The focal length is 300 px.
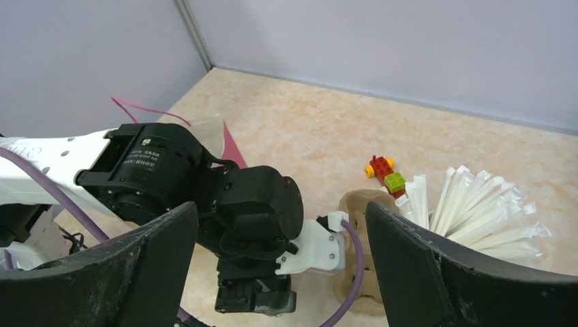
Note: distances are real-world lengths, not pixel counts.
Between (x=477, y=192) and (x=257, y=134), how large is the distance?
1.880ft

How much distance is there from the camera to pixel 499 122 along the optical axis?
2.280 feet

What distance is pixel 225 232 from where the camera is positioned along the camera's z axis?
27.8 cm

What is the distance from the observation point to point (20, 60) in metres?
0.677

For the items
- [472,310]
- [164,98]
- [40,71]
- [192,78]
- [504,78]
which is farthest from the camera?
[192,78]

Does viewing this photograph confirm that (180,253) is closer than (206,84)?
Yes

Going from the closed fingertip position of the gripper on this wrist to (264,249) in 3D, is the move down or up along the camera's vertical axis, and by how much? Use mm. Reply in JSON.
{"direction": "down", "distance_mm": 64}

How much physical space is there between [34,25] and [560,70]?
115.6 centimetres

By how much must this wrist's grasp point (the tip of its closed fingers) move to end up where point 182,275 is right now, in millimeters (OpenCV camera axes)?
(-41, 26, -25)

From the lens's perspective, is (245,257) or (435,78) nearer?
(245,257)

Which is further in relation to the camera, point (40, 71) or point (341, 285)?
point (40, 71)

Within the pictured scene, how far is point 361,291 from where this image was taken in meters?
0.489

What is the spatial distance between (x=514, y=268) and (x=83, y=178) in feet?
0.863

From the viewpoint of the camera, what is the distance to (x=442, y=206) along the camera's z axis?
40.9cm

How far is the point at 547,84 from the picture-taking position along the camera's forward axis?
24.42 inches

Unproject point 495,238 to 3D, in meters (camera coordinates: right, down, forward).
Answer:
(0.251, 0.089, 0.355)

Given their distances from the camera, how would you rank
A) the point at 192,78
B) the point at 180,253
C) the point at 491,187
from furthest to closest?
1. the point at 192,78
2. the point at 491,187
3. the point at 180,253

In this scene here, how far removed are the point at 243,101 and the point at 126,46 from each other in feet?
1.244

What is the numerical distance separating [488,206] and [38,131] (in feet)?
3.203

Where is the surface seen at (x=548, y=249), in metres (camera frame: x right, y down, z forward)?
(0.450, 0.146, 0.506)

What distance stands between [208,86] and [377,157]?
2.117ft

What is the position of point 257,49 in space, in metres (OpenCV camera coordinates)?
(-0.106, -0.384, 0.972)

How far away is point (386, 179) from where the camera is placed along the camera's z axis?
60.7 cm

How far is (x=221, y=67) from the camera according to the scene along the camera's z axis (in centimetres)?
110.0

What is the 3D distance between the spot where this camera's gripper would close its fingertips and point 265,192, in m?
0.084

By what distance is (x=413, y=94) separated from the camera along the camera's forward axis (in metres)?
0.799

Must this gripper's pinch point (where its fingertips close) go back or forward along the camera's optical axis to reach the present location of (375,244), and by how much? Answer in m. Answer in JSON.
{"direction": "back", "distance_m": 0.019}
